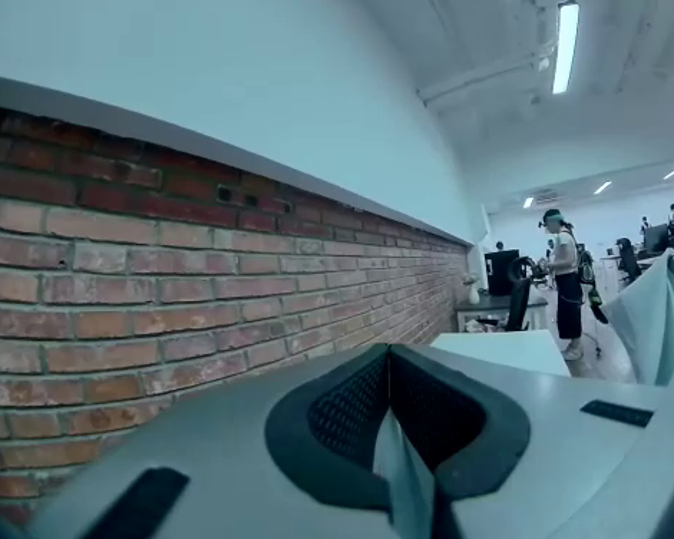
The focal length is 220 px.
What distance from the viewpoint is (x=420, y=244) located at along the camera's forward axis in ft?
4.644

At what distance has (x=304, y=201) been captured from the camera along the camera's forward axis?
70.0 centimetres

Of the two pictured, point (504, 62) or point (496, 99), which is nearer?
point (504, 62)

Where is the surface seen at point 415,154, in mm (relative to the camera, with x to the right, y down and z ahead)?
(479, -736, 1188)

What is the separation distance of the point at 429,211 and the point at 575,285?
1670 mm

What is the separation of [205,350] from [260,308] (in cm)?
16.5

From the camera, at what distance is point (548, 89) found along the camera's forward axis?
3.687 feet

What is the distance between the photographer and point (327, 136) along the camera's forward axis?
596 mm

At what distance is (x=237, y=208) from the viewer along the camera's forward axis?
21.02 inches

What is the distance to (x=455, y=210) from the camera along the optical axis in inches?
75.08

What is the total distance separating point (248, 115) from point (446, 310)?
187.2 cm

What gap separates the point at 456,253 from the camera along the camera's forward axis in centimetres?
226.6

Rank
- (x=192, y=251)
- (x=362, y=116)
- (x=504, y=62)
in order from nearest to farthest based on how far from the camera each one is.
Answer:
1. (x=192, y=251)
2. (x=362, y=116)
3. (x=504, y=62)

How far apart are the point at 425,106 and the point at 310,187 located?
1884 millimetres

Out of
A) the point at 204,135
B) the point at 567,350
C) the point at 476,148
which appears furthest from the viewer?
the point at 476,148

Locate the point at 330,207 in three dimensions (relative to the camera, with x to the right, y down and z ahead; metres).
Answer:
(-0.028, -0.230, 0.788)

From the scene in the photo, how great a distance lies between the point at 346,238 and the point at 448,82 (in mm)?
1768

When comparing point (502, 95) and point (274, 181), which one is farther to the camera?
point (502, 95)

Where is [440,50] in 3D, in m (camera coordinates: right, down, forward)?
(0.828, -1.939, 1.187)

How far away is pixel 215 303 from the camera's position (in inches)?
19.07

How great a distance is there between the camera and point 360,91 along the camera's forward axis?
2.508 ft

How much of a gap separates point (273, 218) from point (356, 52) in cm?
97.3

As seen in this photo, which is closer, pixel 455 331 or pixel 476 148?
pixel 455 331
